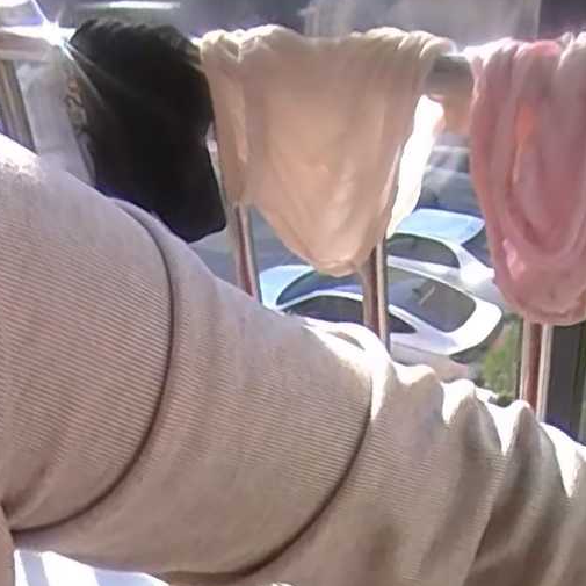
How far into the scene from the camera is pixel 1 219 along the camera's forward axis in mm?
206

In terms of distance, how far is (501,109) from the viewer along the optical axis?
49.0cm

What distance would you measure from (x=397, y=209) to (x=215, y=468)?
1.489 feet

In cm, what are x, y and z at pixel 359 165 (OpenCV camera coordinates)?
(4.9, -9.4, 58.1)

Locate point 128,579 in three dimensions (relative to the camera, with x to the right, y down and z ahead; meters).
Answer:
(-0.241, 0.419, 1.136)

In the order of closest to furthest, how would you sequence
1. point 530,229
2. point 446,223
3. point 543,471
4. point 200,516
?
point 200,516
point 543,471
point 530,229
point 446,223

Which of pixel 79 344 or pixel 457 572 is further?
pixel 457 572

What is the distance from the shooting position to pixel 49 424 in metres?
0.215

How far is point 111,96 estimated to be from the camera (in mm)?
714

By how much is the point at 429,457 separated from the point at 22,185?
161 mm

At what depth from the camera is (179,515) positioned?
10.01 inches

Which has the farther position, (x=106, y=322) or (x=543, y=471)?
(x=543, y=471)

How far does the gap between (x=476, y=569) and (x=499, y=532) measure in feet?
0.061

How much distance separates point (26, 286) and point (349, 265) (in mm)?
458

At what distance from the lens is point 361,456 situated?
10.22 inches

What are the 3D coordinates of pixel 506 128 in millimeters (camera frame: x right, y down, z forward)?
(133, -103, 493)

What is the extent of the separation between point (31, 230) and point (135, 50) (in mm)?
506

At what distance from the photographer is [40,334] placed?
21.0cm

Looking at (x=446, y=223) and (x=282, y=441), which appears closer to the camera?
(x=282, y=441)

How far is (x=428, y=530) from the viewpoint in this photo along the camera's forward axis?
0.276 metres

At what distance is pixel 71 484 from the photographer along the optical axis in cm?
23.3

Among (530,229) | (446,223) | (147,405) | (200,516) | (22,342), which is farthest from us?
(446,223)

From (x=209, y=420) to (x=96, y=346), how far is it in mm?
42
